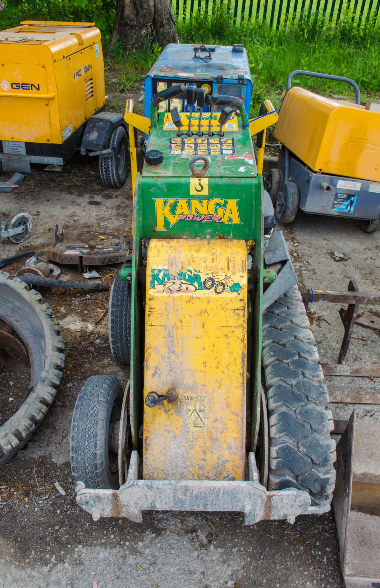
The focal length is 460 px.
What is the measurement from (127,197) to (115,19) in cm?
592

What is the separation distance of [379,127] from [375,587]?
14.9ft

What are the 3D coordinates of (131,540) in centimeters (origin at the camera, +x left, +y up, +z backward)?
(34, -144, -266)

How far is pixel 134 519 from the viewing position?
228 cm

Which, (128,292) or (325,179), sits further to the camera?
(325,179)

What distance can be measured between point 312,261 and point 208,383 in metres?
3.49

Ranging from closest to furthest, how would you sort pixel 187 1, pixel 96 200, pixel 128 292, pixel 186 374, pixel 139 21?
pixel 186 374, pixel 128 292, pixel 96 200, pixel 139 21, pixel 187 1

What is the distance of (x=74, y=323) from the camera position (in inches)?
171

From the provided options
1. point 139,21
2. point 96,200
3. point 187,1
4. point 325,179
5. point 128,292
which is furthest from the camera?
point 187,1

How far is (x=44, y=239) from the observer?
5.66 metres

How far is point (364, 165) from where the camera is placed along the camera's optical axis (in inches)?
210

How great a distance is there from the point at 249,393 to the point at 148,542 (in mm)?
1044

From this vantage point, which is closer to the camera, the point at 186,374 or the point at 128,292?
the point at 186,374

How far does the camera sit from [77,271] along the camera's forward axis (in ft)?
16.7

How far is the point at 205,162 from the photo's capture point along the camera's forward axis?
266 centimetres

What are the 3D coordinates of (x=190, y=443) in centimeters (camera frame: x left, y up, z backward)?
(0, -79, -242)

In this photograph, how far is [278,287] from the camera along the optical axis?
329 centimetres

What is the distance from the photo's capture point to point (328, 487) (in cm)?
241

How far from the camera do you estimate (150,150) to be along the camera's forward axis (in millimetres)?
2883

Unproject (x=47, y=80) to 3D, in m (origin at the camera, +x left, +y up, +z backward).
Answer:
(1.76, 2.64, -5.64)

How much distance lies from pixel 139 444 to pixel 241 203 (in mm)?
1515

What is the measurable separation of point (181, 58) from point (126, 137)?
225 centimetres

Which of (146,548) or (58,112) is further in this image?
(58,112)
